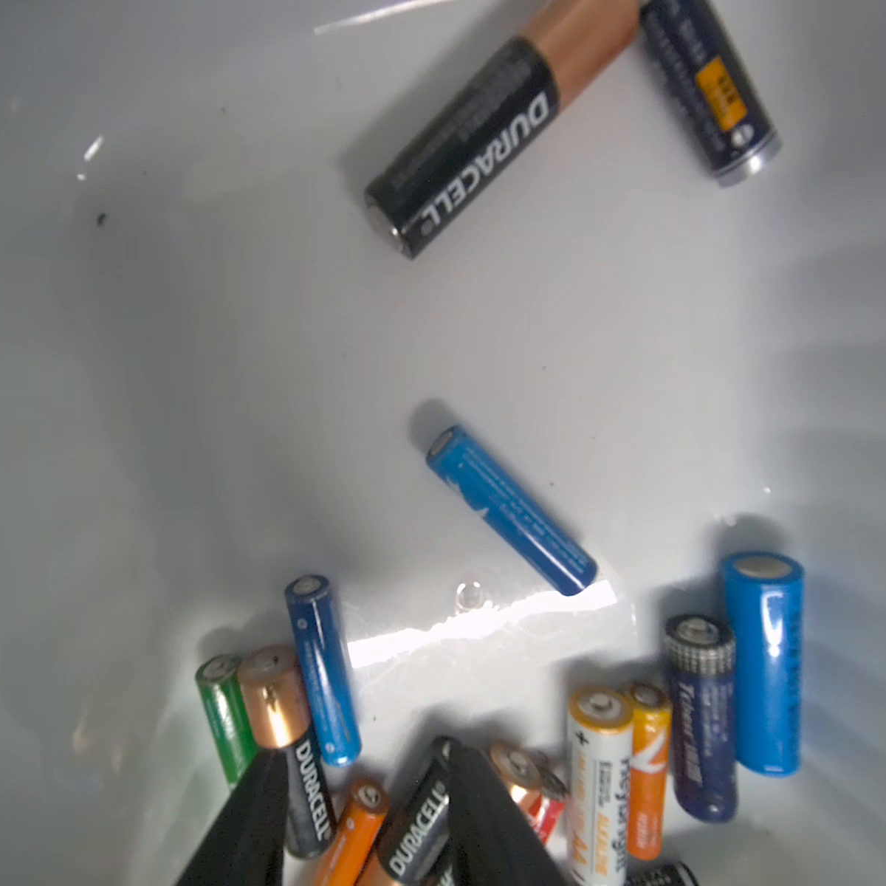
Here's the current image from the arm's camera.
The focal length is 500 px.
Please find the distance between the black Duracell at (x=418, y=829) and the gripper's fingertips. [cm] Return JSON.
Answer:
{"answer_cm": 4.4}
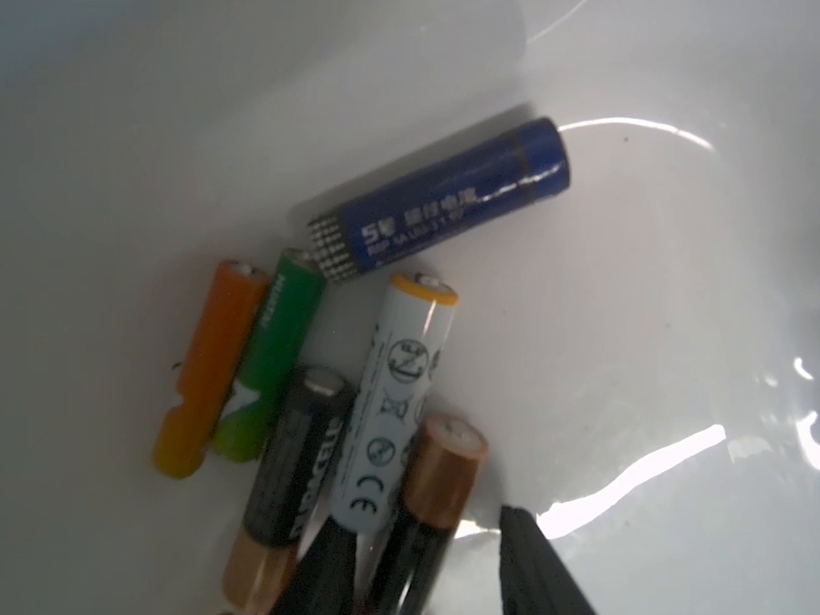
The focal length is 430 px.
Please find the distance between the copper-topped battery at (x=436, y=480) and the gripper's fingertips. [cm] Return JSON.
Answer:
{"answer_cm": 1.6}
